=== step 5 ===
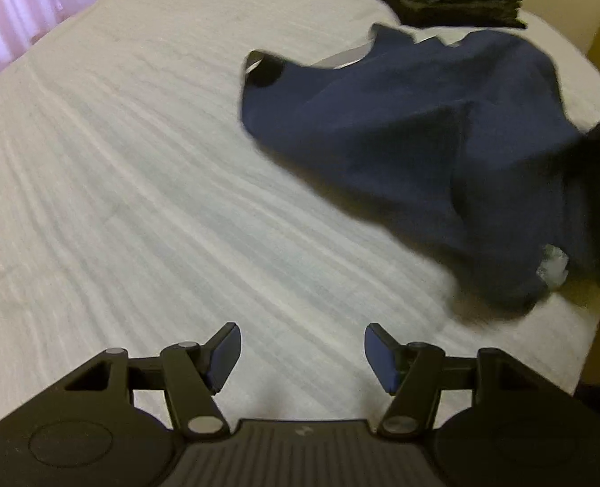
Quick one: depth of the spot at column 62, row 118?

About 16.6in.

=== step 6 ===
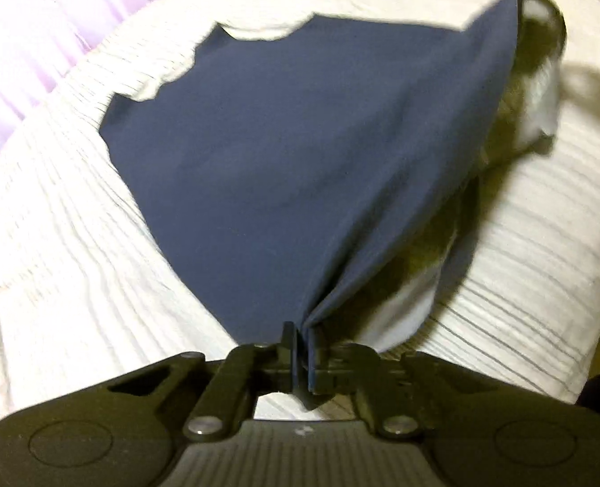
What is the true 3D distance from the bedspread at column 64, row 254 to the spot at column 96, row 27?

About 50.4in.

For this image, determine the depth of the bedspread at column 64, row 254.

About 15.1in.

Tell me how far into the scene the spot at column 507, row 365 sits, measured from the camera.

About 7.1in.

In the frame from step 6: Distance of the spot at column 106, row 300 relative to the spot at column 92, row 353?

About 2.5in.

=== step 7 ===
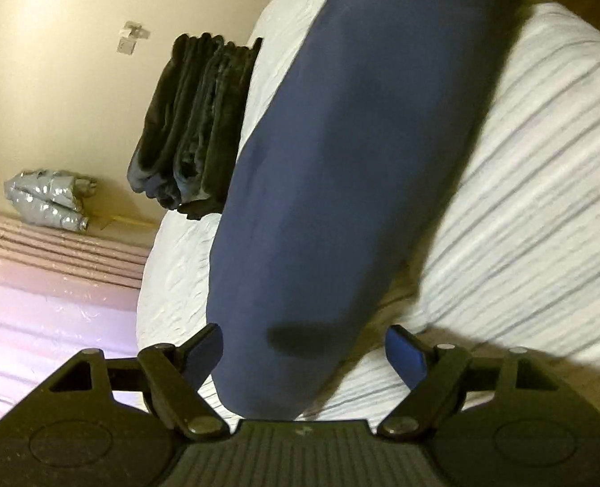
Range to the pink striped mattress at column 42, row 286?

About 52.5in.

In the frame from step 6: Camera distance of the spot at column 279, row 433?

About 2.4in.

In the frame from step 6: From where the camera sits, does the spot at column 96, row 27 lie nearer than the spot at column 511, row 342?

No.

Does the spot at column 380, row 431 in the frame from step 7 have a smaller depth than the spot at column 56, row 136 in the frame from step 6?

Yes.

